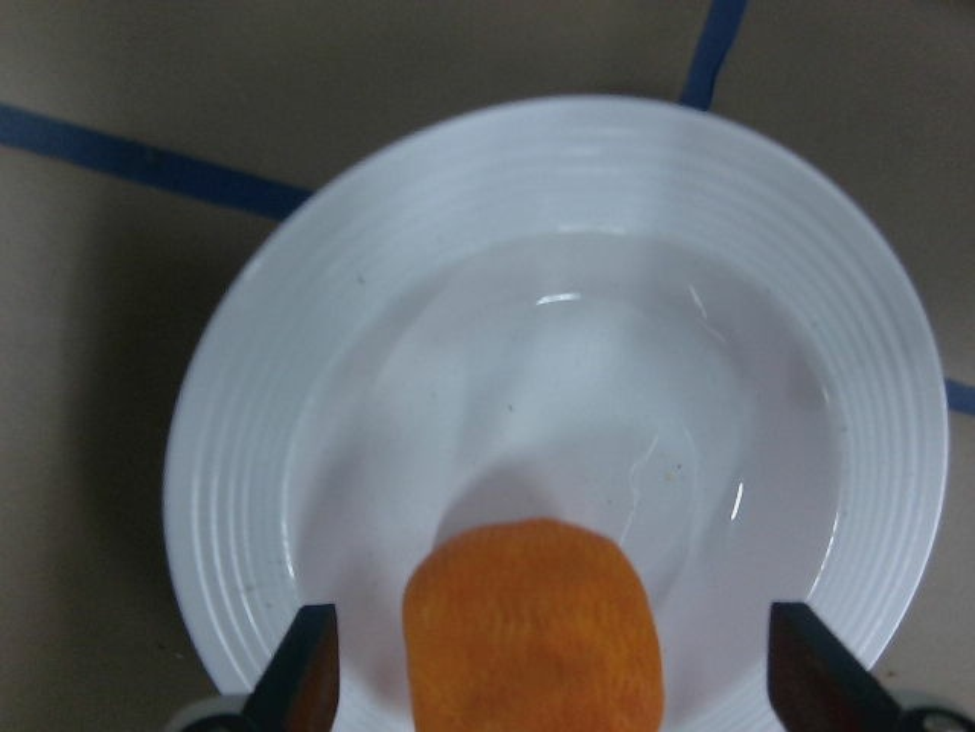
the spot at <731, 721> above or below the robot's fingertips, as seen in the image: Below.
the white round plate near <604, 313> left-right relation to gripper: Right.
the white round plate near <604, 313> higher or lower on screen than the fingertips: Higher.
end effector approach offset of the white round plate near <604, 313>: 2 in.
